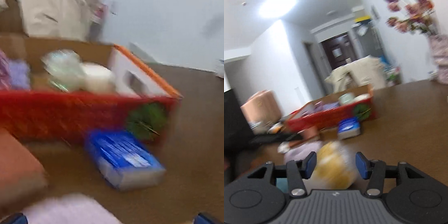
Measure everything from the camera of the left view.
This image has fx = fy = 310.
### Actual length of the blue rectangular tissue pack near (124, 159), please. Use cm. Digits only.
8.8

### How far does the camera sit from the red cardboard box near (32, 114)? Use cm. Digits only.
31.2

